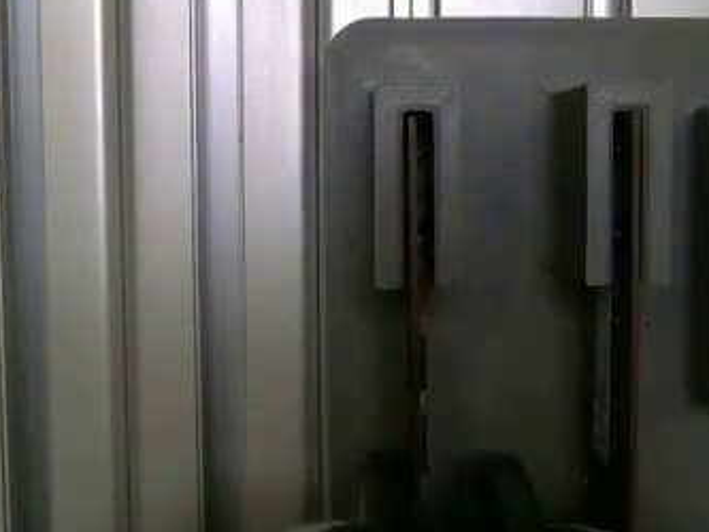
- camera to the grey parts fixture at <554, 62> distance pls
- About 15.9 centimeters
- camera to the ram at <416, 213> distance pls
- About 14.7 centimeters
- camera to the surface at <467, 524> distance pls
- About 17.0 centimeters
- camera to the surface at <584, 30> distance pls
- About 15.9 centimeters
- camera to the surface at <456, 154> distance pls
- About 14.6 centimeters
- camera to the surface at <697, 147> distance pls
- About 15.9 centimeters
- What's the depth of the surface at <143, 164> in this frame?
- About 17.0 centimeters
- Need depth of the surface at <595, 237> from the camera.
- About 14.5 centimeters
